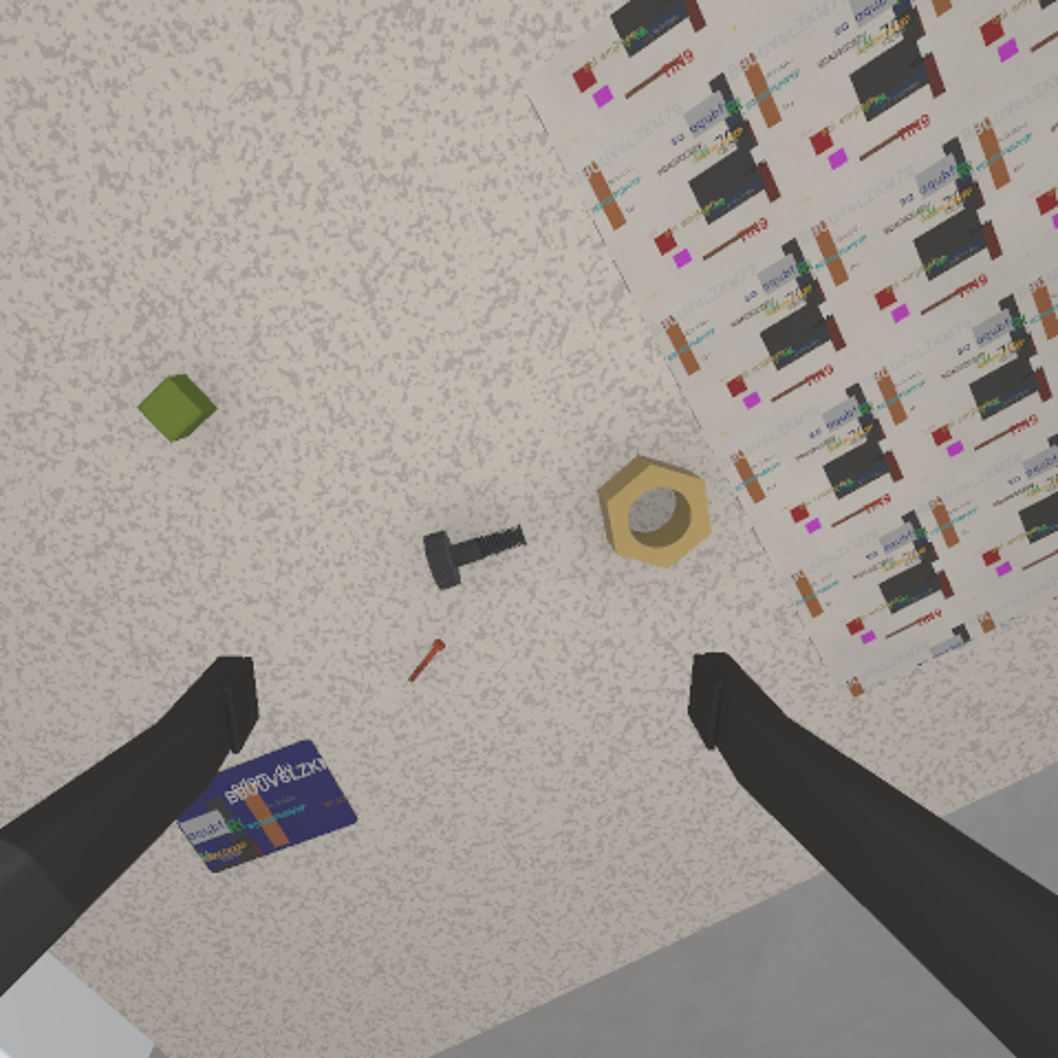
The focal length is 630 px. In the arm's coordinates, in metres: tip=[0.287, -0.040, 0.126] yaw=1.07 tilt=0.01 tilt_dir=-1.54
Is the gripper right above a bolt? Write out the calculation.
Bolt: pixel (466, 552)
Going straight down, the gripper lands at: (475, 522)
Gap right in the picture: about -0.004 m
Gap up in the picture: about -0.008 m
Picture right, in the arm's axes = (cos(yaw), sin(yaw)) = (cos(1.07), sin(1.07)) = (0.480, 0.877)
Picture up, in the arm's axes = (-sin(yaw), cos(yaw)) = (-0.877, 0.480)
Move = gap right * picture right + gap up * picture up = -0.004 * (0.480, 0.877) + (-0.008) * (-0.877, 0.480) = (0.005, -0.007) m
Goal = tip + move = (0.287, -0.040) + (0.005, -0.007) = (0.292, -0.047) m
Length of the move = sqrt(0.005^2 + (-0.007)^2) = 0.009 m
Lined up (within 0.02 m)? 0.009 < 0.02, so yes
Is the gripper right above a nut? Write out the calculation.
Nut: pixel (673, 532)
Going straight down, the gripper lands at: (475, 522)
Gap right in the picture: about 0.081 m
Gap up in the picture: about -0.001 m
Picture right, in the arm's axes = (cos(yaw), sin(yaw)) = (cos(1.07), sin(1.07)) = (0.480, 0.877)
Picture up, in the arm's axes = (-sin(yaw), cos(yaw)) = (-0.877, 0.480)
Move = gap right * picture right + gap up * picture up = 0.081 * (0.480, 0.877) + (-0.001) * (-0.877, 0.480) = (0.040, 0.071) m
Goal = tip + move = (0.287, -0.040) + (0.040, 0.071) = (0.327, 0.031) m
Length of the move = sqrt(0.040^2 + 0.071^2) = 0.081 m
Lined up (within 0.02 m)? 0.081 >= 0.02, so no
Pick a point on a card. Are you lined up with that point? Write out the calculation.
Card: pixel (265, 807)
Going straight down, the gripper lands at: (475, 522)
Gap right in the picture: about -0.105 m
Gap up in the picture: about -0.149 m
Picture right, in the arm's axes = (cos(yaw), sin(yaw)) = (cos(1.07), sin(1.07)) = (0.480, 0.877)
Picture up, in the arm's axes = (-sin(yaw), cos(yaw)) = (-0.877, 0.480)
Move = gap right * picture right + gap up * picture up = -0.105 * (0.480, 0.877) + (-0.149) * (-0.877, 0.480) = (0.080, -0.164) m
Goal = tip + move = (0.287, -0.040) + (0.080, -0.164) = (0.367, -0.204) m
Length of the move = sqrt(0.080^2 + (-0.164)^2) = 0.182 m
Lined up (within 0.02 m)? 0.182 >= 0.02, so no
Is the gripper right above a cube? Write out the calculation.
Cube: pixel (177, 406)
Going straight down, the gripper lands at: (475, 522)
Gap right in the picture: about -0.113 m
Gap up in the picture: about 0.052 m
Picture right, in the arm's axes = (cos(yaw), sin(yaw)) = (cos(1.07), sin(1.07)) = (0.480, 0.877)
Picture up, in the arm's axes = (-sin(yaw), cos(yaw)) = (-0.877, 0.480)
Move = gap right * picture right + gap up * picture up = -0.113 * (0.480, 0.877) + 0.052 * (-0.877, 0.480) = (-0.100, -0.074) m
Goal = tip + move = (0.287, -0.040) + (-0.100, -0.074) = (0.187, -0.114) m
Length of the move = sqrt((-0.100)^2 + (-0.074)^2) = 0.124 m
Lined up (within 0.02 m)? 0.124 >= 0.02, so no
